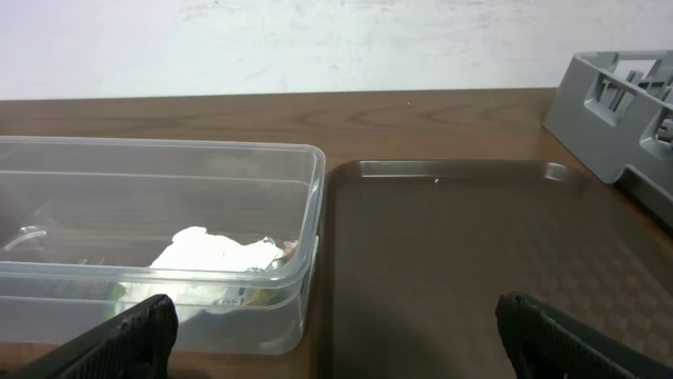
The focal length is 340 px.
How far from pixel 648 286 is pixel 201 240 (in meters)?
0.364

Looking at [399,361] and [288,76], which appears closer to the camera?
[399,361]

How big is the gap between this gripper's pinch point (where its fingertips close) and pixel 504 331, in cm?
4.7

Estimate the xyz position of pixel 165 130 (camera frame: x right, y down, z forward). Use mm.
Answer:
(-251, -88, 494)

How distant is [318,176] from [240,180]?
83 millimetres

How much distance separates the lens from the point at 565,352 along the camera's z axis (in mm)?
70

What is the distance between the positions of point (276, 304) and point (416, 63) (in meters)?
0.502

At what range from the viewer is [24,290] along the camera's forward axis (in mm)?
191

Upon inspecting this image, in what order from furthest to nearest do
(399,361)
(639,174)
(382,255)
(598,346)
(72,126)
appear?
(72,126) → (639,174) → (382,255) → (399,361) → (598,346)

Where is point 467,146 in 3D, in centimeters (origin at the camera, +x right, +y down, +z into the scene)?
(17.2, -5.8, 45.4)

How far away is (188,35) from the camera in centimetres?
53.2

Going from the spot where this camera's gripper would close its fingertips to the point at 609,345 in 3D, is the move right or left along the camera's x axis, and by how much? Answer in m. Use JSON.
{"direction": "right", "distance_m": 0.052}

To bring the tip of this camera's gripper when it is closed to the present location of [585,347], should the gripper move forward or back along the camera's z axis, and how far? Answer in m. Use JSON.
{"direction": "back", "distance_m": 0.031}

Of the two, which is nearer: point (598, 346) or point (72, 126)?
point (598, 346)

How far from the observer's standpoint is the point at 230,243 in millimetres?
268

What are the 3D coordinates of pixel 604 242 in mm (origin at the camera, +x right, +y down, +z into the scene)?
(248, 49, 315)

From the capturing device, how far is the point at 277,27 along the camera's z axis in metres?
0.532

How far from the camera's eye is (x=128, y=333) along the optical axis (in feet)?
0.243

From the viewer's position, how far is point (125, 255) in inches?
12.07

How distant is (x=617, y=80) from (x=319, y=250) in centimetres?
37.9

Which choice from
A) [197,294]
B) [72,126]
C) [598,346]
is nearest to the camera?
[598,346]

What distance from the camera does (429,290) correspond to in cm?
27.7

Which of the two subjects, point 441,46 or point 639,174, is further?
point 441,46

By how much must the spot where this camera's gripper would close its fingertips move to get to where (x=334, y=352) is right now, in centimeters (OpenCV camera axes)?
(-0.2, 7.9, 14.2)

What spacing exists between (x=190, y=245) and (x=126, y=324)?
0.663 feet

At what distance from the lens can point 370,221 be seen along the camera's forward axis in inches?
13.39

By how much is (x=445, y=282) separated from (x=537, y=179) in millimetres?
202
